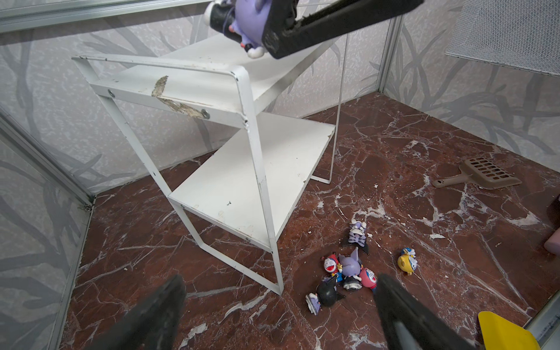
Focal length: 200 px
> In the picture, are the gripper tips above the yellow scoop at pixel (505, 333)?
Yes.
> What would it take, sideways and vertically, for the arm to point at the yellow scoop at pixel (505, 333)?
32.8 cm right / 23.2 cm down.
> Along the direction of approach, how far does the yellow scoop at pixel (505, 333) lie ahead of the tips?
9.2 cm.
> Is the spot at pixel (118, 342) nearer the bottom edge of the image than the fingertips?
Yes.
